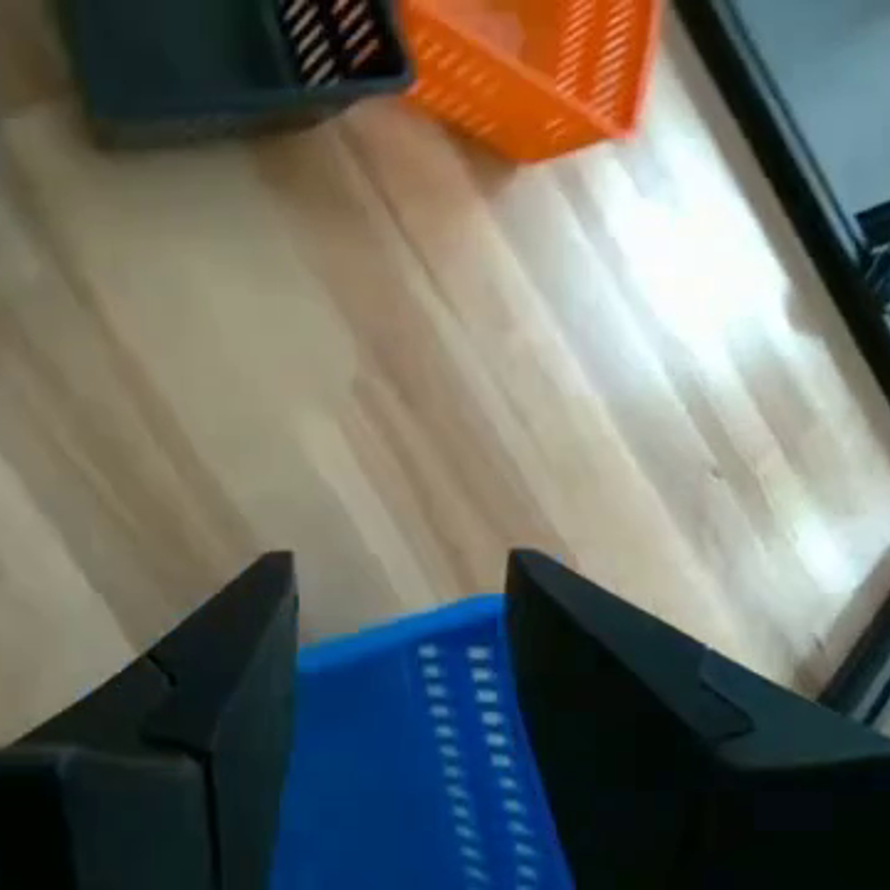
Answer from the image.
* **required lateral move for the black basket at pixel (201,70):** Left.
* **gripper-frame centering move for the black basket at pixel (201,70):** Left: 2 inches, up: 3 inches.
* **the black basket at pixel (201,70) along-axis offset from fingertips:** 9 inches.
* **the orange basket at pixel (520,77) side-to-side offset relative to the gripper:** Right: 2 inches.
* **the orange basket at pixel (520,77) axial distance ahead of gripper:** 9 inches.
